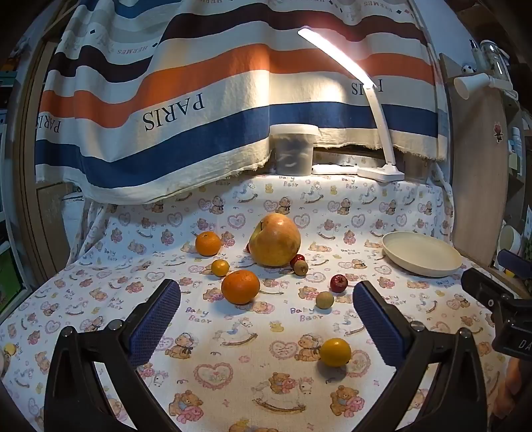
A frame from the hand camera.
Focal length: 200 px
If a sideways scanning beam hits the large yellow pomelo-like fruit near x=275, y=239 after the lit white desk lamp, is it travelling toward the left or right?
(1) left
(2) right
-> 1
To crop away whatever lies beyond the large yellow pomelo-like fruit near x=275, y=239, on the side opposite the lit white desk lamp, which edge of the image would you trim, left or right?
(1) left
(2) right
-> 1
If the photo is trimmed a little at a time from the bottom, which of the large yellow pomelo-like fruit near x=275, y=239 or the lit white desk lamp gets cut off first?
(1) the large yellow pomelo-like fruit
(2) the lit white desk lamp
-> 1
